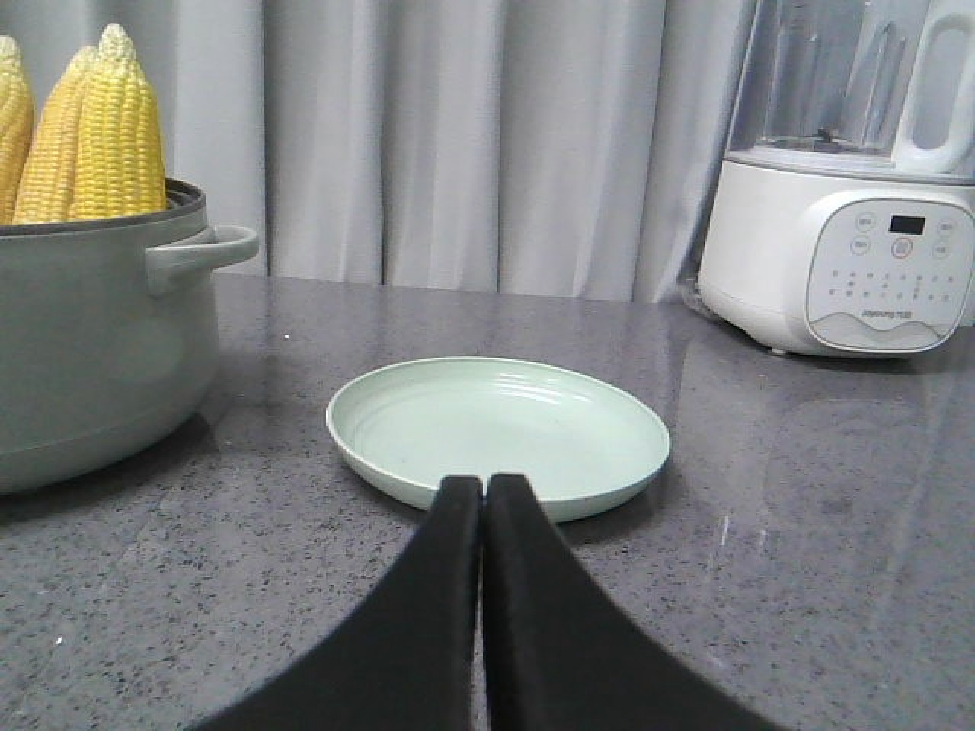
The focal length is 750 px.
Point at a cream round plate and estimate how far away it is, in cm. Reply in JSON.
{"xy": [418, 422], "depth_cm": 47.2}
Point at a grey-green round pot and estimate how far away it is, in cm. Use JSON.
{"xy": [110, 343], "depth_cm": 35.6}
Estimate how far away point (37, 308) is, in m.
0.329
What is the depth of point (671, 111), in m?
0.793
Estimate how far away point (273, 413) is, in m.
0.488
